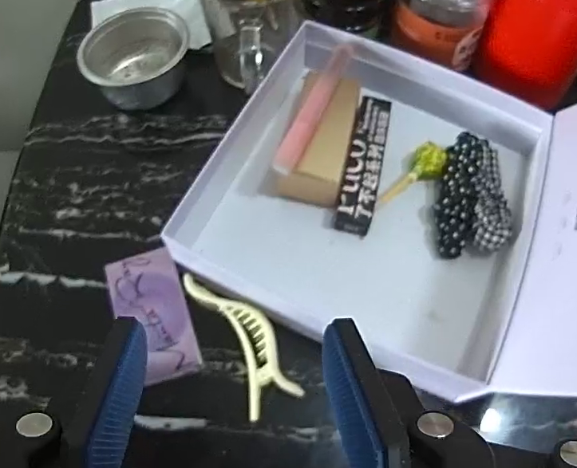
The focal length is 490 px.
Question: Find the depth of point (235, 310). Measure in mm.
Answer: Approximately 323 millimetres.

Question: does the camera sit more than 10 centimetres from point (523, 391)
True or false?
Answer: True.

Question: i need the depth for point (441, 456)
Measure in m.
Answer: Approximately 0.072 metres.

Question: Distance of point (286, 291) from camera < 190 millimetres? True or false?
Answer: False.

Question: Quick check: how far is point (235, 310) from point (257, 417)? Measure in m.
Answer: Approximately 0.073 metres.

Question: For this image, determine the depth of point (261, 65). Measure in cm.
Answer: Approximately 34.3 centimetres.

